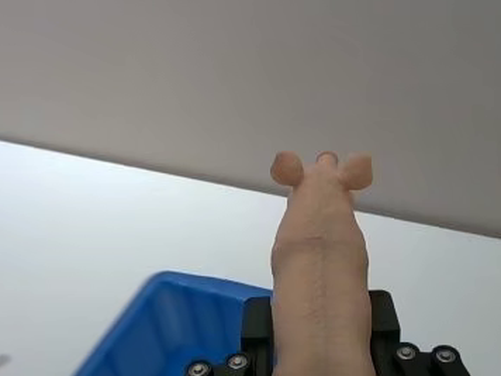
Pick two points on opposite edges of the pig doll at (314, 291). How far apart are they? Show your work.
Real size: about 2.7 cm
Edges: (273, 291), (368, 291)
Apparent size = 368 - 273 = 95 px
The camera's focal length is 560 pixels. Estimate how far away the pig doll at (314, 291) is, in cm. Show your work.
Distance from the camera = focal length * real size / apparent size = 560 * 2.7 / 95 = 15.9 cm
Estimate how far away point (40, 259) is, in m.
0.516
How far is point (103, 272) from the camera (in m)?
0.501
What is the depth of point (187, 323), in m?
0.400
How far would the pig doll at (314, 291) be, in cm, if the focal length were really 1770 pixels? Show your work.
Distance from the camera = focal length * real size / apparent size = 1770 * 2.7 / 95 = 50.3 cm
